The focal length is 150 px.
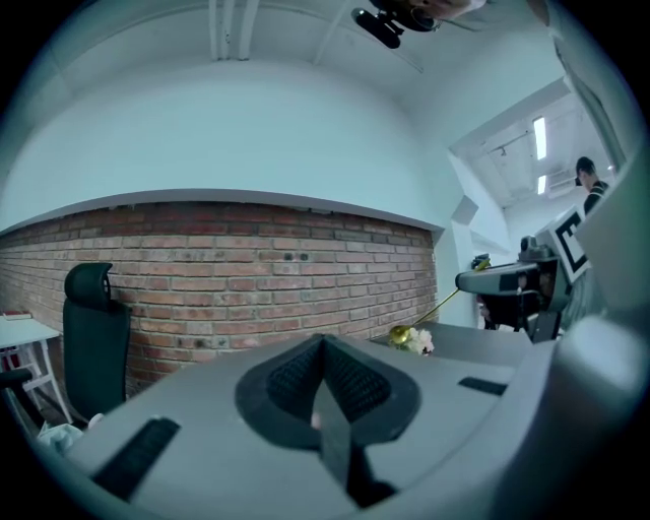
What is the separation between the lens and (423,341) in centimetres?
49.6

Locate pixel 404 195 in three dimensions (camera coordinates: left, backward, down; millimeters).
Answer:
(-478, -823, -389)

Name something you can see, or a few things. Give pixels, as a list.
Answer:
- gold metal spoon (401, 332)

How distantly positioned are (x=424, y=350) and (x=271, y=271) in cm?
71.3

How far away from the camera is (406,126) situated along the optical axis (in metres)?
1.074

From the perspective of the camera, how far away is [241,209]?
0.603 m

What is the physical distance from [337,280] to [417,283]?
2.006ft

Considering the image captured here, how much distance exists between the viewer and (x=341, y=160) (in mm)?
677

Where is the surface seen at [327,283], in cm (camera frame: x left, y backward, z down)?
(-1.1, -70.5, 11.2)

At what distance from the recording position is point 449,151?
0.920 m

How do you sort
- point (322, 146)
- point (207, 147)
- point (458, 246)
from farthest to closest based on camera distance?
point (458, 246)
point (322, 146)
point (207, 147)

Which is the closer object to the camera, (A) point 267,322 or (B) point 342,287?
(A) point 267,322

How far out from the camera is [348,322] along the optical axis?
714 millimetres

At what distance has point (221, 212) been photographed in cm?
56.9

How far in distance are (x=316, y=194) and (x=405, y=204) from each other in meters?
0.555

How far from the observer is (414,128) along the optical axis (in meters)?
1.120

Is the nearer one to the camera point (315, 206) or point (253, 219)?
point (253, 219)

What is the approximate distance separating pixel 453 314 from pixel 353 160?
1.222 m
